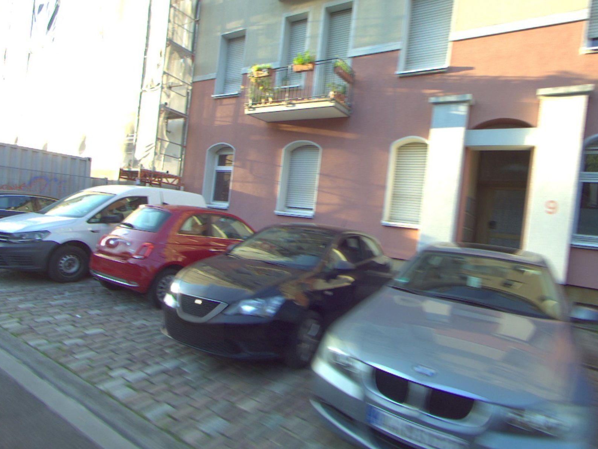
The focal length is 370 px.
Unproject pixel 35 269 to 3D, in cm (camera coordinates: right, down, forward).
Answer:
(-419, 69, 612)

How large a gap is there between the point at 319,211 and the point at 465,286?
17.8 ft

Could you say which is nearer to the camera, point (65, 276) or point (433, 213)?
point (65, 276)

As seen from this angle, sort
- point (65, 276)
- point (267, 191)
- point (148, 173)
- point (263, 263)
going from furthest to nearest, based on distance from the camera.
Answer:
point (148, 173), point (267, 191), point (65, 276), point (263, 263)

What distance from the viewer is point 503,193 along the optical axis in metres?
9.26

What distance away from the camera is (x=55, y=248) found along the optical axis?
6.44 m

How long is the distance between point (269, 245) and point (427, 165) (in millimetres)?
4860

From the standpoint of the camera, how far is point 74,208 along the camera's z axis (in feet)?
23.1

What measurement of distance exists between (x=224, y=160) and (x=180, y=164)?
150cm

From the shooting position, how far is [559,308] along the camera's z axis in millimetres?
3050

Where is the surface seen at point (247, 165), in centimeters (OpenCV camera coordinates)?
(-158, -174, 1151)

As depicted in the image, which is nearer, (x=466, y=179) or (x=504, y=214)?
(x=466, y=179)

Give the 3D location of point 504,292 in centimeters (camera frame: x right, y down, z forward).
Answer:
(230, 73, 398)

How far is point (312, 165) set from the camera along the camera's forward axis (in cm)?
1056

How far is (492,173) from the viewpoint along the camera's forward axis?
9.45 meters

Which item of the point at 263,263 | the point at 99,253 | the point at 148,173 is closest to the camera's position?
the point at 263,263

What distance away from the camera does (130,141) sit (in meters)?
13.9

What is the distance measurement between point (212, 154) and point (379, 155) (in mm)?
6266

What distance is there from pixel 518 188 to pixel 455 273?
20.3 feet

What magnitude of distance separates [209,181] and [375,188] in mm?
6177

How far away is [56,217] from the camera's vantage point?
6.77 m

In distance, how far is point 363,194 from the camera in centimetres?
920

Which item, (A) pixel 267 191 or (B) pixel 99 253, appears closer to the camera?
(B) pixel 99 253
